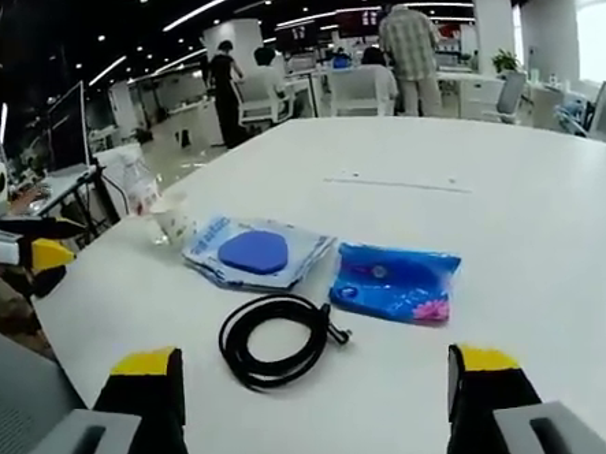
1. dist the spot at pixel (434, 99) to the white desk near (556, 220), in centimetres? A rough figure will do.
237 cm.
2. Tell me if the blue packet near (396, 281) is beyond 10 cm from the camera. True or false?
True.
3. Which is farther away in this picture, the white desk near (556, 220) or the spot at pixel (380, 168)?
The spot at pixel (380, 168).
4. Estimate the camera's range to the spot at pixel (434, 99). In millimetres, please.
2245 mm.
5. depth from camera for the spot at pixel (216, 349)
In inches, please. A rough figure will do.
11 in.
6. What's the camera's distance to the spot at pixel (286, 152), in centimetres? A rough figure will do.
79 cm.
